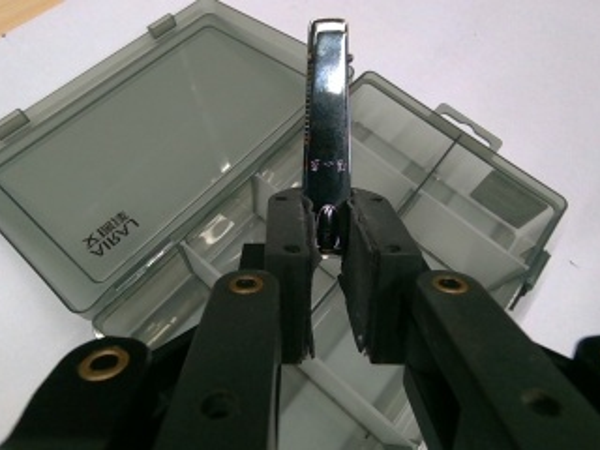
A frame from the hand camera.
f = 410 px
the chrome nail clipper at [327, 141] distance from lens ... 116mm
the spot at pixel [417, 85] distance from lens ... 289mm
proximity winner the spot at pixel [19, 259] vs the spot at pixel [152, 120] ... the spot at pixel [19, 259]
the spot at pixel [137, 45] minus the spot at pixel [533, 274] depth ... 77mm
